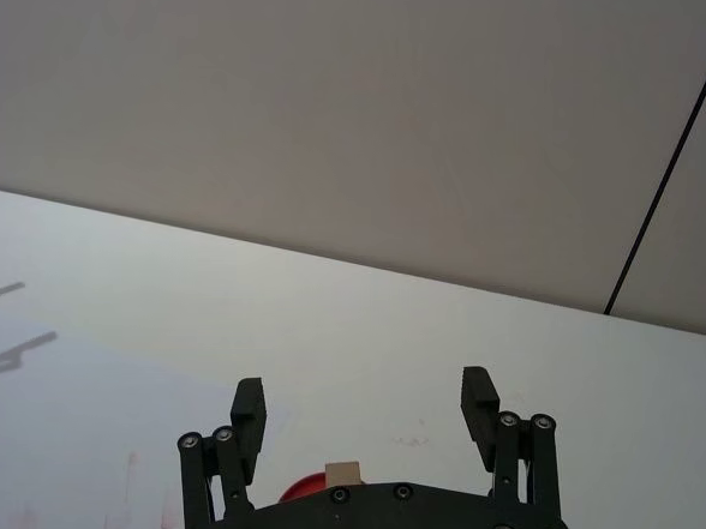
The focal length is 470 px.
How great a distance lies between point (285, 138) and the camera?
432mm

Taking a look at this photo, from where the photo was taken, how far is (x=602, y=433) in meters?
0.328

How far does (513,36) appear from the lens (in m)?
0.340

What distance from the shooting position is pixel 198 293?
16.45 inches

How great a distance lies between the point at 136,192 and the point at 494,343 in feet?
1.317

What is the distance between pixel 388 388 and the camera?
0.348 metres

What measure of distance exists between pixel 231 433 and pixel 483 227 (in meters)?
0.331

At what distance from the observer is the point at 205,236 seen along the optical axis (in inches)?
19.60

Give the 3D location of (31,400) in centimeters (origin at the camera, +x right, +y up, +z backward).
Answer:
(-22.0, -9.3, -32.0)

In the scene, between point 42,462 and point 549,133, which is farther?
point 549,133

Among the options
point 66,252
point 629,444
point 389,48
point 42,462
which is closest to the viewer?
point 42,462

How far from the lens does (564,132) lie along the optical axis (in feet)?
1.199

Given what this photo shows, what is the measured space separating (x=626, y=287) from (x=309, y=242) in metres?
0.301

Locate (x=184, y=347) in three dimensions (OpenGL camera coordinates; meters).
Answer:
(-0.131, -0.064, -0.366)

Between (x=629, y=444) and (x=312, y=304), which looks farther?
(x=312, y=304)

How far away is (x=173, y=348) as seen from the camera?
364 millimetres

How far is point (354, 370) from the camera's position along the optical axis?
1.179ft

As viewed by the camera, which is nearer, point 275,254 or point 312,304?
point 312,304

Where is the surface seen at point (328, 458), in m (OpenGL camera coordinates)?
(-0.016, -0.125, -0.301)

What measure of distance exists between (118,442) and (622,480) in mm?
326

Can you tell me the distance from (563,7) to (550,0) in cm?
1.0

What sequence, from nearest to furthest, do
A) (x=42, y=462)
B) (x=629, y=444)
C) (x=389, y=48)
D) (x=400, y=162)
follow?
(x=42, y=462) → (x=629, y=444) → (x=389, y=48) → (x=400, y=162)

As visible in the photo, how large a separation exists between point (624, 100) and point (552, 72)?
0.183 ft
